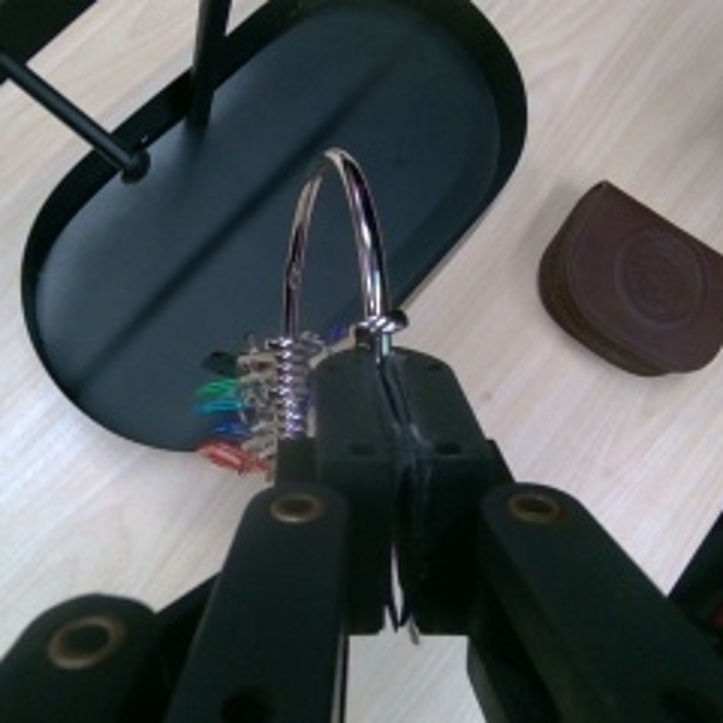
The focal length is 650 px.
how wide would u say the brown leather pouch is The span of the brown leather pouch from edge to edge is 109 mm.
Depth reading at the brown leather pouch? The range from the camera to the brown leather pouch is 352 mm.
